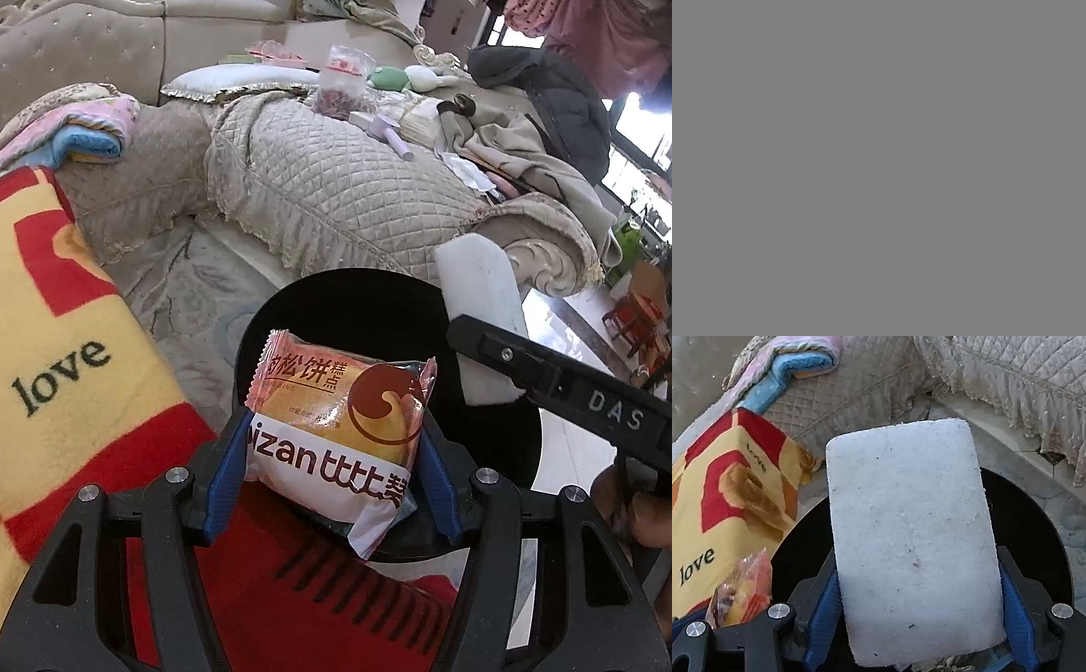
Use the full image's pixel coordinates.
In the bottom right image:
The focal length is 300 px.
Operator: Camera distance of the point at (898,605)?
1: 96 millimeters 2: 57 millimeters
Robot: 1
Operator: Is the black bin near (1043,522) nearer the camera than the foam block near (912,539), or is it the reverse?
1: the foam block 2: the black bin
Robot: 1
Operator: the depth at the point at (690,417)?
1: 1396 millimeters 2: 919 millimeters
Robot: 1
